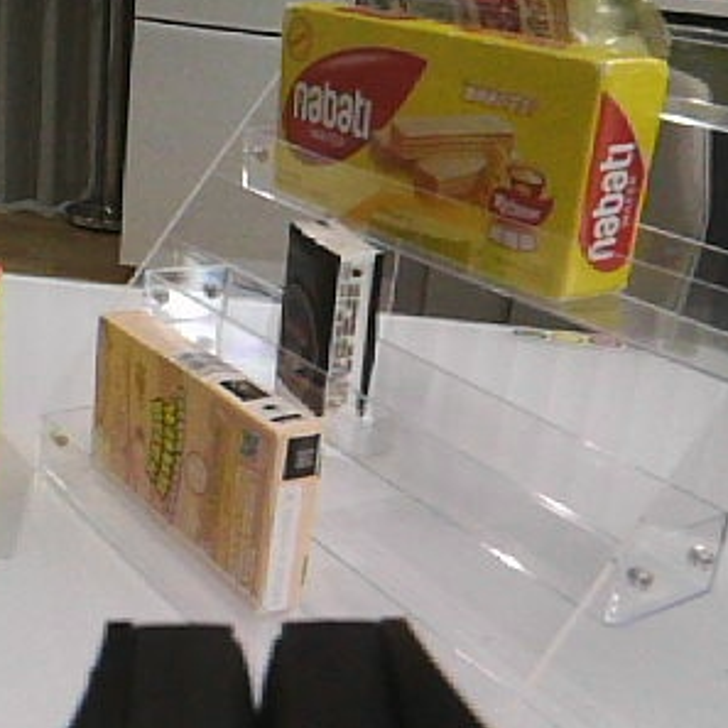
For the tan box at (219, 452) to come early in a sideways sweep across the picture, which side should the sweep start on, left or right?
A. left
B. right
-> A
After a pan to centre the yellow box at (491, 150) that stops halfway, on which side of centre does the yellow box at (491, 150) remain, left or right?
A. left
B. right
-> B
